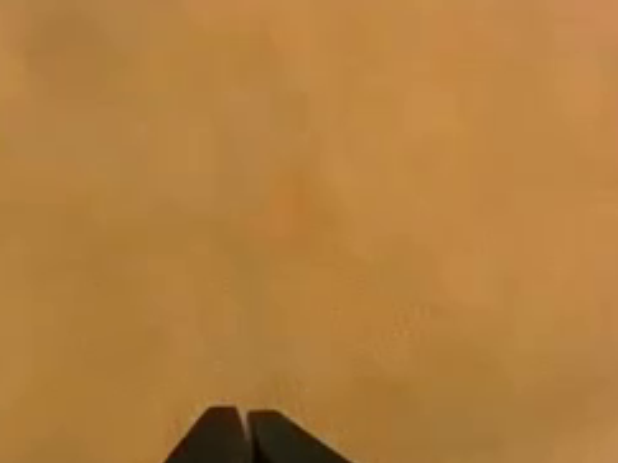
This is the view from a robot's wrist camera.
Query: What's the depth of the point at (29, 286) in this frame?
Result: Close to 17.2 centimetres.
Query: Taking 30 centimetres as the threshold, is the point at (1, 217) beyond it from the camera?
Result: no
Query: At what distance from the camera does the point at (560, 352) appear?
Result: Maybe 18.2 centimetres.
